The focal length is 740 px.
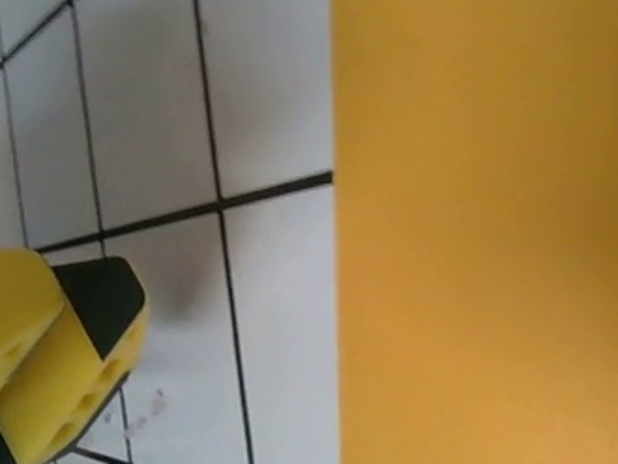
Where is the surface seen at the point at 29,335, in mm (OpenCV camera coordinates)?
(-57, 22, 158)

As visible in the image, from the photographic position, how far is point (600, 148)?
135mm

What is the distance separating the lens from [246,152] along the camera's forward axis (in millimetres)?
232

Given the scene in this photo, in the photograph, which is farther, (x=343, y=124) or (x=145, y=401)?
(x=145, y=401)

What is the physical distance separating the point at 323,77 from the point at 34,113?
8.80 inches

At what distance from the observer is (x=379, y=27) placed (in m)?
0.18

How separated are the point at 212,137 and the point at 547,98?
0.427 ft

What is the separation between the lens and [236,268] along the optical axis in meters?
0.24

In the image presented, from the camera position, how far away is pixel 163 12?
0.879 ft

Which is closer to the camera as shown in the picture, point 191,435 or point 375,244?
point 375,244

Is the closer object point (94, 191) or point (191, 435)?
point (191, 435)

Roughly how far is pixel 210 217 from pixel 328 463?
3.59 inches

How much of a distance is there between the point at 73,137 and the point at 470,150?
9.01 inches

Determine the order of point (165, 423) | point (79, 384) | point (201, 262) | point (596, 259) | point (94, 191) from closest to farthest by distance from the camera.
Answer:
1. point (596, 259)
2. point (79, 384)
3. point (201, 262)
4. point (165, 423)
5. point (94, 191)

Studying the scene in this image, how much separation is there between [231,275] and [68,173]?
13.9cm

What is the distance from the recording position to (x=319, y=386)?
8.30 inches

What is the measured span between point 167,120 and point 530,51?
15.6cm

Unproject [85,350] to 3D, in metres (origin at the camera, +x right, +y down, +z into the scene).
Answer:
(-0.060, 0.032, 0.206)

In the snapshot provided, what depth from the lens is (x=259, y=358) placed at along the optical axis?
0.23m

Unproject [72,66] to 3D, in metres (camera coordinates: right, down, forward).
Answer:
(-0.100, -0.070, 0.337)

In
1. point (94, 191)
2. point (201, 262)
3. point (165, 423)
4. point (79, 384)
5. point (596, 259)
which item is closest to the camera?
point (596, 259)

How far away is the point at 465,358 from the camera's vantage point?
0.17 metres

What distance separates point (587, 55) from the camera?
0.14m
